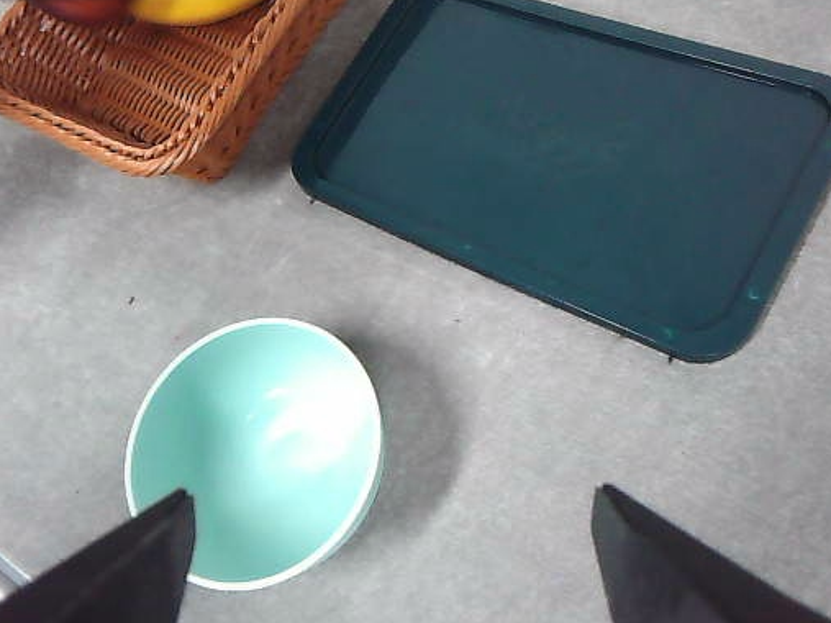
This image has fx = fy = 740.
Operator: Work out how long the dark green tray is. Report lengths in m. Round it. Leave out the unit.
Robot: 0.27
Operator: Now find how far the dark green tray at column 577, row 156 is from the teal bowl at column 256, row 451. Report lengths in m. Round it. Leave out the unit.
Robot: 0.23
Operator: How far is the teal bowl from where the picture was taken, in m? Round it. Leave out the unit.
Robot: 0.38
